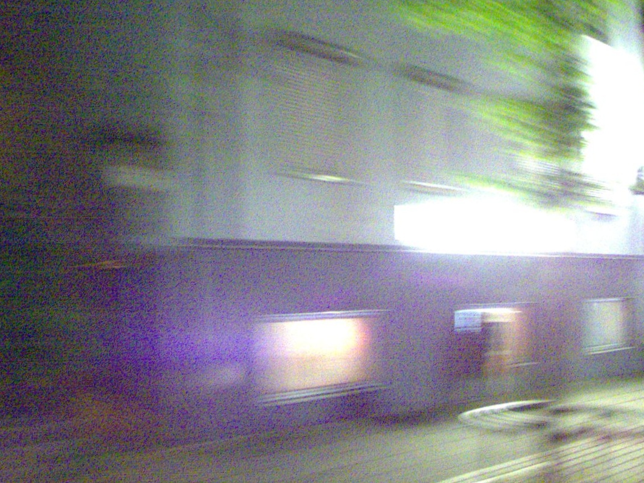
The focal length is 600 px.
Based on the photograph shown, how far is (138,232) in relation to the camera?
6.51 m

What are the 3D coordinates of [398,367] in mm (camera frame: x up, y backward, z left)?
(-1393, -6819, -878)

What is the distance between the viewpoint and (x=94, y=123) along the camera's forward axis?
24.5 feet

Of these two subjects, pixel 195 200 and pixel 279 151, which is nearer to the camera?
pixel 195 200

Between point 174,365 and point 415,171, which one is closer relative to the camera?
point 174,365

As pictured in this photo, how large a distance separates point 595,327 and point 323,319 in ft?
18.0

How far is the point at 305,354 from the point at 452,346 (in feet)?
7.08

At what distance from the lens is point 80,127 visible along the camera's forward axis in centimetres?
781

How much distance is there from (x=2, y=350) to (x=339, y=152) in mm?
3737

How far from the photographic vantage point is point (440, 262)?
7352mm

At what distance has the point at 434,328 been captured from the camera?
7189 millimetres

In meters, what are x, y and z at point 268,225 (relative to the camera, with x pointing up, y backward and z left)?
(0.15, -6.21, 0.54)

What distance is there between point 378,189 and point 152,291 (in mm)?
2898

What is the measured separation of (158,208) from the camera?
621 cm

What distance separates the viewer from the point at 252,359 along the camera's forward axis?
5781mm

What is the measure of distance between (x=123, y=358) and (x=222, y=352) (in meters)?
1.50

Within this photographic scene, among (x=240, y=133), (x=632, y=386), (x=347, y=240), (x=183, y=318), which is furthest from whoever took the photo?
(x=632, y=386)

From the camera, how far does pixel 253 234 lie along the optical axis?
6095 millimetres

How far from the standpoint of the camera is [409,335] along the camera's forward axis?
6.99 metres

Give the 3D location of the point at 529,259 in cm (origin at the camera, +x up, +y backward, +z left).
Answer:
(-24, -838, -294)

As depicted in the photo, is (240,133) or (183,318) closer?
(183,318)

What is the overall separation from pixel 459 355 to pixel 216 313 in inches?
131

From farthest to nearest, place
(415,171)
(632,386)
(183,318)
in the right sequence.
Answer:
1. (632,386)
2. (415,171)
3. (183,318)
